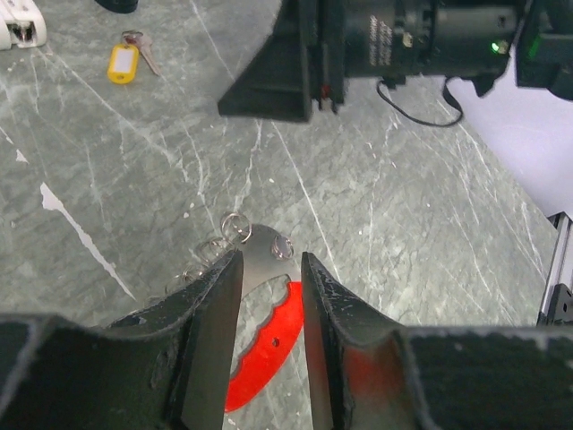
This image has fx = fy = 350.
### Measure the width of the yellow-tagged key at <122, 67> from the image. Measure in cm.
Approximately 2.1 cm.

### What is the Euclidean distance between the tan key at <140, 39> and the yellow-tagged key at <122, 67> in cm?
Straight line: 4.8 cm.

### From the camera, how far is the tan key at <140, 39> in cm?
That's 32.8 cm.

